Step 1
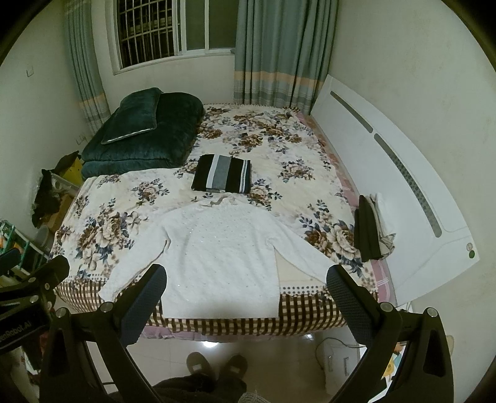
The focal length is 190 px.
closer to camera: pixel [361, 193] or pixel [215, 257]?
pixel [215, 257]
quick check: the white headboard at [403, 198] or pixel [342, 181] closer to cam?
the white headboard at [403, 198]
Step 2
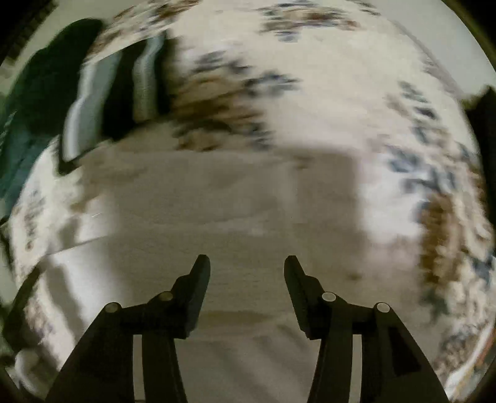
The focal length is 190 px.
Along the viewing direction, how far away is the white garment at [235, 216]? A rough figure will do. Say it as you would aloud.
sixteen centimetres
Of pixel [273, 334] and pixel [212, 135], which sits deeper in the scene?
pixel [212, 135]
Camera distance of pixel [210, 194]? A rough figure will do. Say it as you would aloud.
seventeen centimetres
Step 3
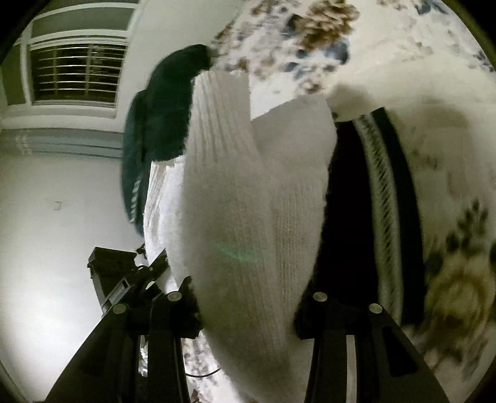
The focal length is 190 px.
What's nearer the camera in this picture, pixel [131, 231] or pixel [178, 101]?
pixel [178, 101]
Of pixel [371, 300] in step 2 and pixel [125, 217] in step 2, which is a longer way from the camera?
pixel [125, 217] in step 2
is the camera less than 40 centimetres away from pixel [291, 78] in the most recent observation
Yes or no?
yes
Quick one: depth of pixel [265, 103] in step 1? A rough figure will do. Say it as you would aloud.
one hundred seventy centimetres
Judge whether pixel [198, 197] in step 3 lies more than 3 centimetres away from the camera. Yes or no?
yes
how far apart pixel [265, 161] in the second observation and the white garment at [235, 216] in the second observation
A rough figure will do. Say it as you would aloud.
six centimetres
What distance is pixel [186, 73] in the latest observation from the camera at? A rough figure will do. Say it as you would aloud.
forty-eight centimetres
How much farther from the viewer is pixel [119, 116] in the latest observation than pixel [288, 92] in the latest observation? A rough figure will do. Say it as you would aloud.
one hundred three centimetres
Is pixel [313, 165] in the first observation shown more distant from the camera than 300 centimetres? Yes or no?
no
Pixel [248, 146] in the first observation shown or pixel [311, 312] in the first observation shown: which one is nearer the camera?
pixel [311, 312] in the first observation shown
